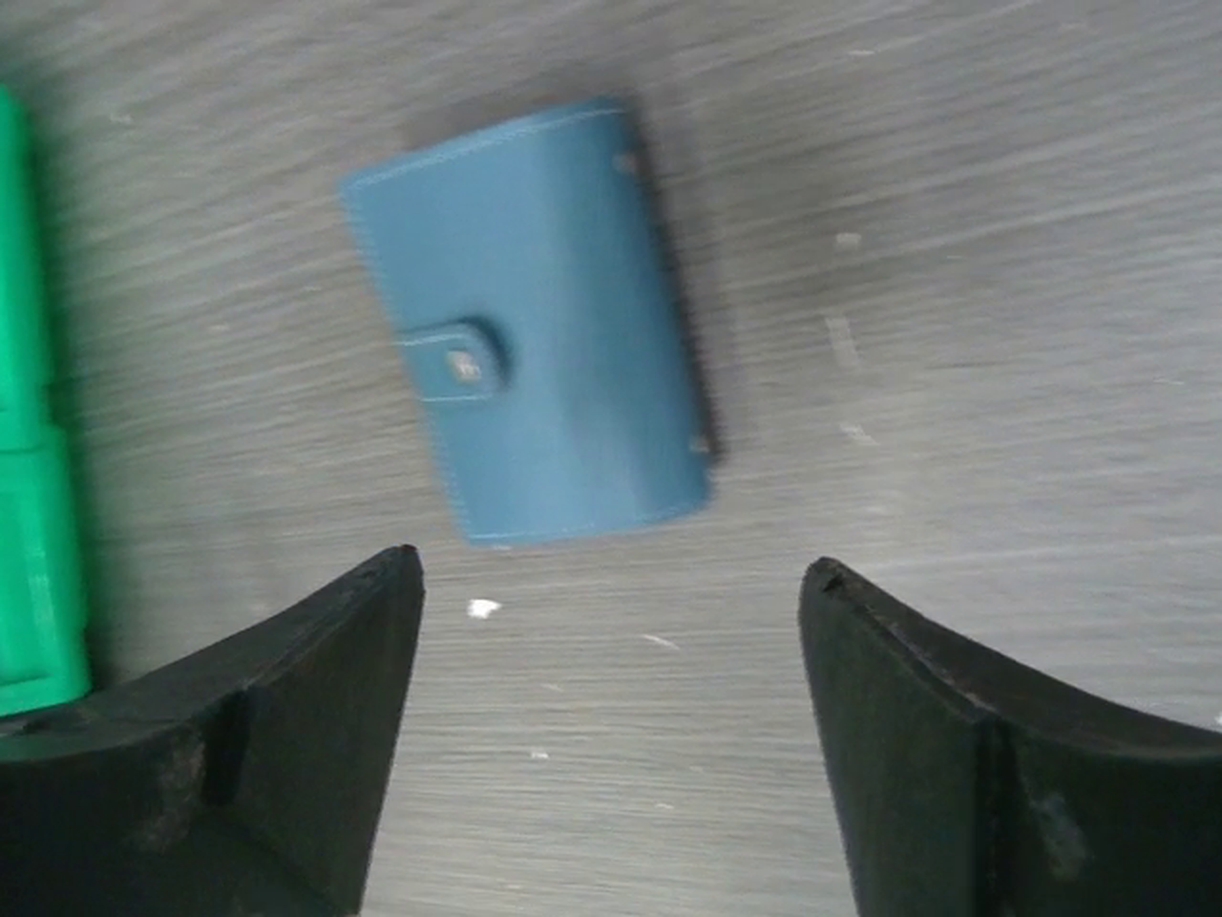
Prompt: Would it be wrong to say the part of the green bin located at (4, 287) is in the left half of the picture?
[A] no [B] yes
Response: [A]

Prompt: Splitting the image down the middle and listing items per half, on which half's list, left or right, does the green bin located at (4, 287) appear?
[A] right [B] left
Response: [B]

